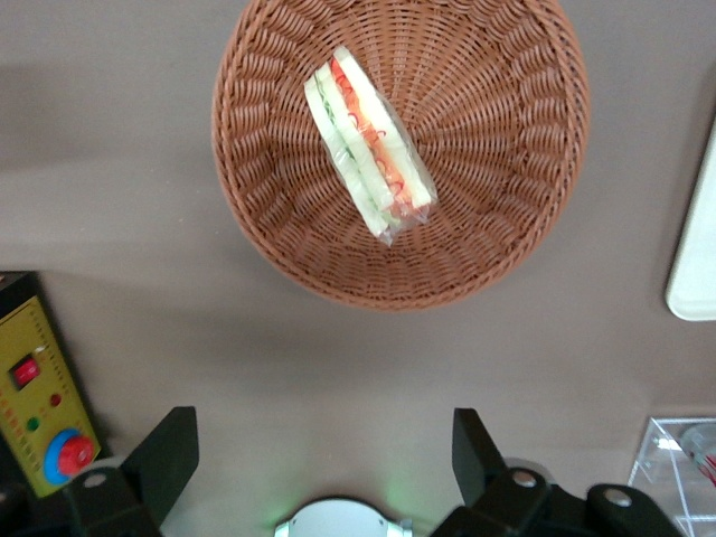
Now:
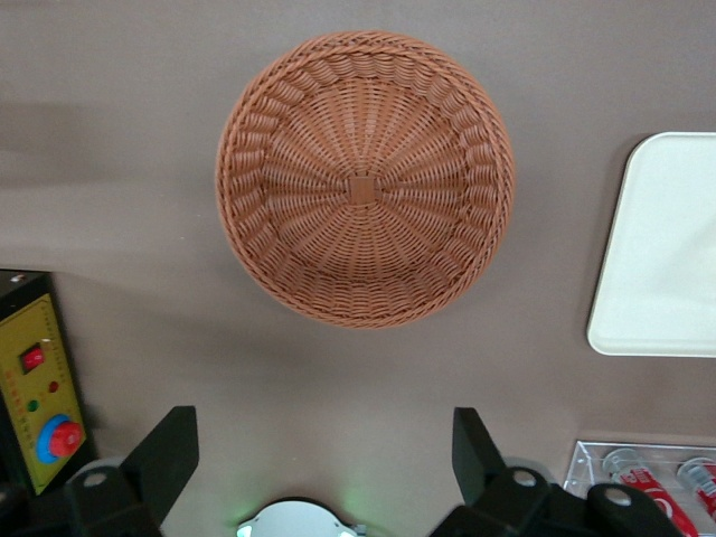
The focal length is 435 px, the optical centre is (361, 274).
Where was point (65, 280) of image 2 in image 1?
[54, 278]
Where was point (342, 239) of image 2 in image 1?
hidden
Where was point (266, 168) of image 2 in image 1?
[274, 125]
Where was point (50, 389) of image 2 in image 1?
[52, 403]
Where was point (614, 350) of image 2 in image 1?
[698, 314]
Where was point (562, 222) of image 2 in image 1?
[638, 164]
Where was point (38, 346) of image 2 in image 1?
[31, 357]
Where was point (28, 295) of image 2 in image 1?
[12, 300]
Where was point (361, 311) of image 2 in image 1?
[400, 291]
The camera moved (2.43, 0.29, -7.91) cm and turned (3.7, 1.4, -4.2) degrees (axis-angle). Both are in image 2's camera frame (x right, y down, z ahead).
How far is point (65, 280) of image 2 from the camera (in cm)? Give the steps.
Same point in image 1: (54, 278)
Lens distortion: small
Corrected for the turn = (54, 278) rotated by (-3.7, -1.4, 4.2) degrees = (37, 283)
Shift in x = 37 - 65 = -28 px
Pixels from centre = 37 - 361 = -324 px
Depth = (focal length * move right - pixels from centre * move ahead) / shift = (435 * 2.43 - (-324) * (-7.91)) / (-28) = (1057.05 - 2562.84) / (-28) = -1505.79 / (-28) = 53.8 cm
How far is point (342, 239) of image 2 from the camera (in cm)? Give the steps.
Same point in image 1: hidden, so can't triangulate
Depth by eye ≈ 49.0 cm
